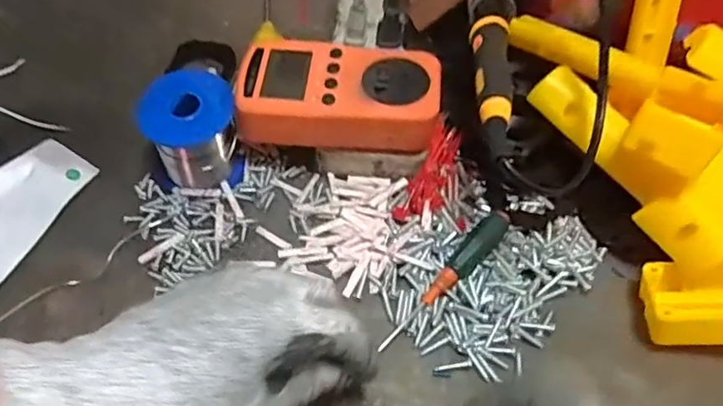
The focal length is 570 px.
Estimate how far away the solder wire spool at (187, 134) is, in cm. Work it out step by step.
Endpoints: (190, 65), (190, 189)
Actual span: about 8.6 cm
Apparent span = 189 - 65 = 124 px
Distance = focal length * actual span / apparent span = 570 * 8.6 / 124 = 39.5 cm
